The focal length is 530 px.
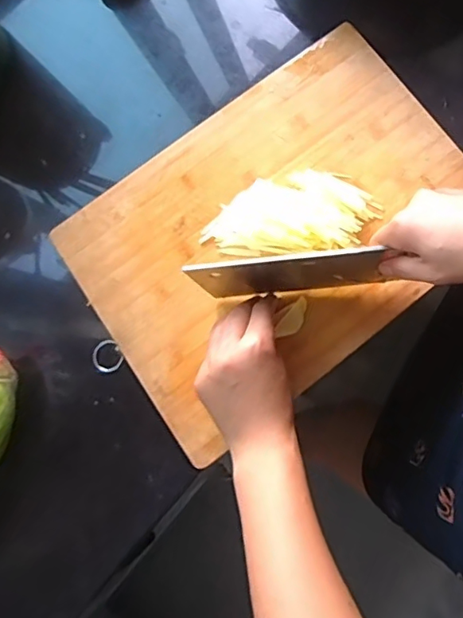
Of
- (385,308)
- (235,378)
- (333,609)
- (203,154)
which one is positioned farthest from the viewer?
(203,154)

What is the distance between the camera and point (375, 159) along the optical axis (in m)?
0.49

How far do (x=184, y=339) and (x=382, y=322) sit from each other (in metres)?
0.18

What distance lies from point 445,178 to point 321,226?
132 millimetres

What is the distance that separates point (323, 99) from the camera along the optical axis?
501 mm

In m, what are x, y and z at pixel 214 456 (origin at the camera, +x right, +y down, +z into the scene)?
(-0.007, 0.122, 0.500)

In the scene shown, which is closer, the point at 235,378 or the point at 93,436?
the point at 235,378

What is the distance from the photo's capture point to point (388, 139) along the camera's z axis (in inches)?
19.09

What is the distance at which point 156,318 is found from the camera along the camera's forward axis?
0.53m

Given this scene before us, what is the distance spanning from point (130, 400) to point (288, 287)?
7.31 inches

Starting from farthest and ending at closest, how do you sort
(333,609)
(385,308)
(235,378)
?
(385,308) > (235,378) > (333,609)

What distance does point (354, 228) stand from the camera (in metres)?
0.47

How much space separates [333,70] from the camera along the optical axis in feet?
1.64

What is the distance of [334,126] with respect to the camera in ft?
1.63

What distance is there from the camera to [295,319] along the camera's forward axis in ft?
1.61

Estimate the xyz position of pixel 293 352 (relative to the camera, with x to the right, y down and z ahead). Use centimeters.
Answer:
(6.0, 3.5, 48.8)

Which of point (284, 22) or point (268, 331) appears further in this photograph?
point (284, 22)

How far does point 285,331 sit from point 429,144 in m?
0.23

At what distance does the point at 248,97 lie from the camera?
0.53 meters

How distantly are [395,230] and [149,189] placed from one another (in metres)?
0.27

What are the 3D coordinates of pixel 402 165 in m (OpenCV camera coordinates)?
(0.167, -0.143, 0.481)

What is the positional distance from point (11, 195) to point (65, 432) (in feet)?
1.54

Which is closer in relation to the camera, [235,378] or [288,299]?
[235,378]
